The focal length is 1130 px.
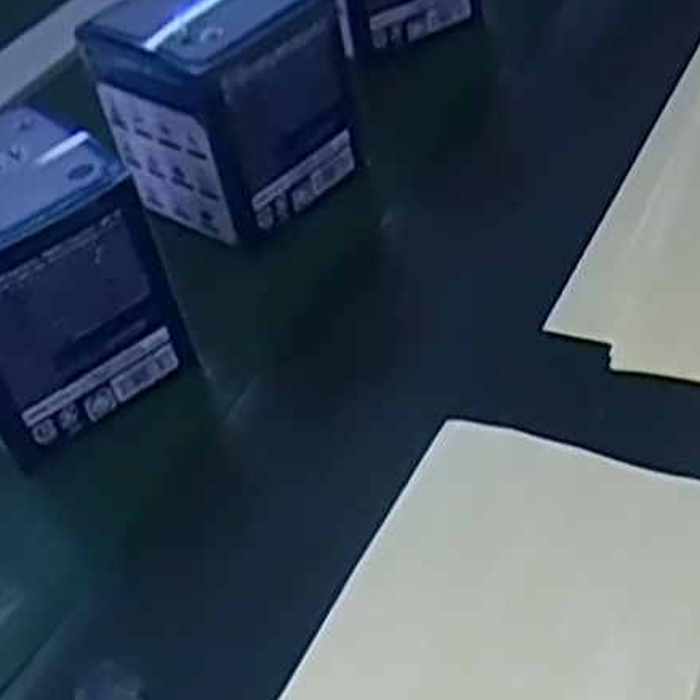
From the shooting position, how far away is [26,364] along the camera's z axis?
40.6 cm

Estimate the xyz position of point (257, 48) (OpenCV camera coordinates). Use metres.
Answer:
(-0.037, -0.120, 0.458)

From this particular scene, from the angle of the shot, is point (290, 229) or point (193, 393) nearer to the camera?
point (193, 393)

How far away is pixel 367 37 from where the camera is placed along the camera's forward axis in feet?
1.96

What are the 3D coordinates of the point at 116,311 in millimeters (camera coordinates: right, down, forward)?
(-85, -14, 417)

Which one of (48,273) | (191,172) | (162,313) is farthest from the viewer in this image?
(191,172)

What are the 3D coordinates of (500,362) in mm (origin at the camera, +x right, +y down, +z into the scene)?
(57, 5, 427)

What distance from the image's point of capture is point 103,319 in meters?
0.42

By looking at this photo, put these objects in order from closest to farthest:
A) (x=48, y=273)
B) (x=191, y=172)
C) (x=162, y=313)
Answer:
1. (x=48, y=273)
2. (x=162, y=313)
3. (x=191, y=172)

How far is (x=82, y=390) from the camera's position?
16.59 inches

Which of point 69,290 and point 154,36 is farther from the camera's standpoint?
point 154,36

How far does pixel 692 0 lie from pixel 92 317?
0.44m

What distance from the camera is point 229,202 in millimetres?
488

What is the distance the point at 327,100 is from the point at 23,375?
0.607 feet

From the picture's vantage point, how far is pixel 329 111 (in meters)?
0.51

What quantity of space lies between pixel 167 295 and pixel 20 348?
0.06 metres

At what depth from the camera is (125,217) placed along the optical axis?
1.319 ft

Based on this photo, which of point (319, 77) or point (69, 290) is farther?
point (319, 77)

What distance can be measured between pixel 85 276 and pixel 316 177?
0.475 feet

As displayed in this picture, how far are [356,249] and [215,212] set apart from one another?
7.8 centimetres

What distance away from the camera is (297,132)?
493 millimetres

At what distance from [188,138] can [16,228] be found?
11.1 cm

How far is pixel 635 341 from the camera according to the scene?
0.51m
